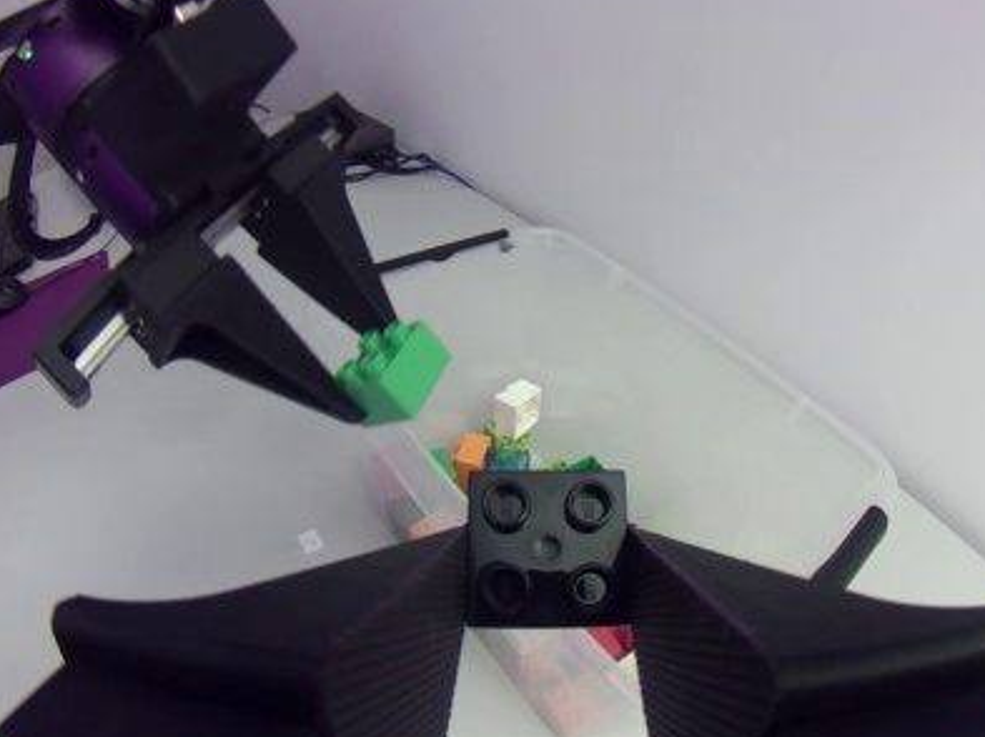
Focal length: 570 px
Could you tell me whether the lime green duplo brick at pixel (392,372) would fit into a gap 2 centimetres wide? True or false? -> false
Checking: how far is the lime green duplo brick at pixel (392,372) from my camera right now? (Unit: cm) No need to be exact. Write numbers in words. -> nineteen centimetres
